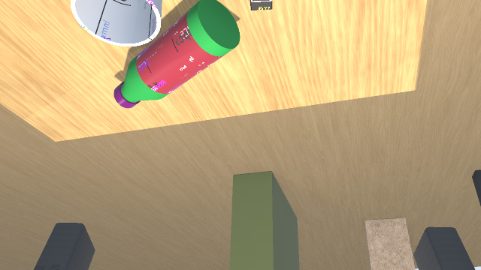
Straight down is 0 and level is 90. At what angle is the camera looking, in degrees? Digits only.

60

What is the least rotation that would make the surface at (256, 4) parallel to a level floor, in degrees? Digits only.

0

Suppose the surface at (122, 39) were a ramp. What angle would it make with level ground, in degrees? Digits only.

84

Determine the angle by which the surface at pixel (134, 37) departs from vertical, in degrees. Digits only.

5

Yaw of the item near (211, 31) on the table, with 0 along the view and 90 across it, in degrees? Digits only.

44

